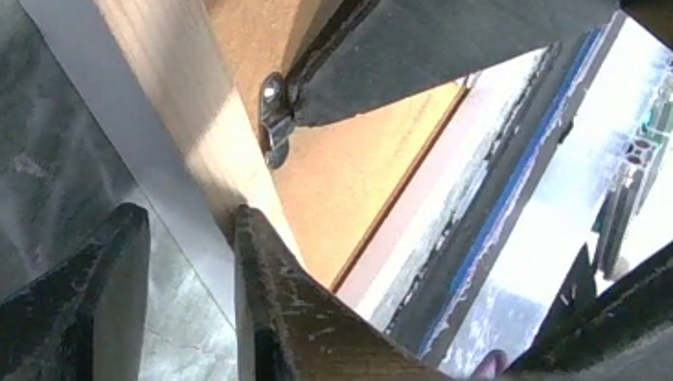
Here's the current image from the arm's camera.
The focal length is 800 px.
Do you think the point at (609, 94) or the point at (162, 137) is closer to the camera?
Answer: the point at (162, 137)
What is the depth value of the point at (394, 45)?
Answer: 15.7 centimetres
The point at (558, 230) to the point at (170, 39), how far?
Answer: 61.5 centimetres
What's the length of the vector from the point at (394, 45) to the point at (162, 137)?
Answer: 5.7 centimetres
